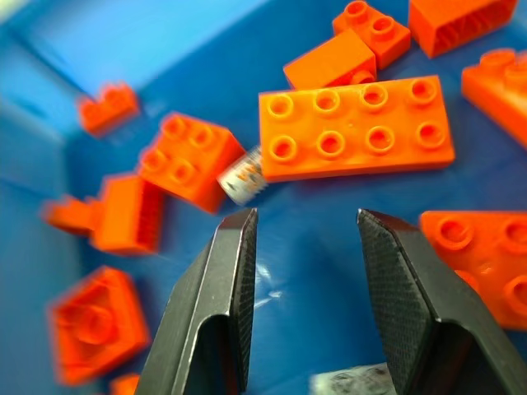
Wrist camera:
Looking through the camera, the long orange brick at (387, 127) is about 11.0 cm away.
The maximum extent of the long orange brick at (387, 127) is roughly 6.3 cm.
